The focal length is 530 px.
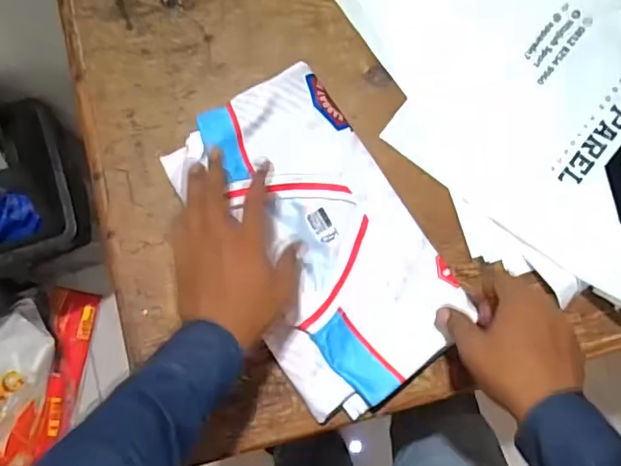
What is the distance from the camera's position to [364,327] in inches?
20.42

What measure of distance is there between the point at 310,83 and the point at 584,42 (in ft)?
0.968

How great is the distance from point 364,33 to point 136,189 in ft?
1.012

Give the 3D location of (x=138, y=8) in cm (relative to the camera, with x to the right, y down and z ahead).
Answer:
(-19.5, -25.3, 59.5)

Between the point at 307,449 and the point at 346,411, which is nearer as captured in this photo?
the point at 346,411

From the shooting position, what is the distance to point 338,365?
0.514m

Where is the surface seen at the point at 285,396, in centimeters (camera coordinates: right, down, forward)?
(-2.5, 16.5, 53.3)

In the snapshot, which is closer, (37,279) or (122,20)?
(122,20)

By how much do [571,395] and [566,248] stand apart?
19.8 centimetres

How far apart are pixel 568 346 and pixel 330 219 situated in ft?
0.808

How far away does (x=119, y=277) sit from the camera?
1.783ft

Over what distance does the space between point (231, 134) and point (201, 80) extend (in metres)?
0.099

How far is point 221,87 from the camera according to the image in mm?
589

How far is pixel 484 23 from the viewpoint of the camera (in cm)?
57.9

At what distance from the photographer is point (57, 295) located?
49.79 inches

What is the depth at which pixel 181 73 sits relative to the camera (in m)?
0.583

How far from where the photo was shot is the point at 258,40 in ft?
1.955

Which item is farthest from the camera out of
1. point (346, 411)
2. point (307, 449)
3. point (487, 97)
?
point (307, 449)

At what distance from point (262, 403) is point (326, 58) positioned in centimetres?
38.1

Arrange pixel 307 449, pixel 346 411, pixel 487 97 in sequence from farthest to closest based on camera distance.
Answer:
pixel 307 449, pixel 487 97, pixel 346 411

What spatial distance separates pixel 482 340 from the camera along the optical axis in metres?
0.435

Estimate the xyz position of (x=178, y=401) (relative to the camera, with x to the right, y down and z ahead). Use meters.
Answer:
(-0.090, 0.115, 0.359)

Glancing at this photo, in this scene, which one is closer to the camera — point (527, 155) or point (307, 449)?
point (527, 155)
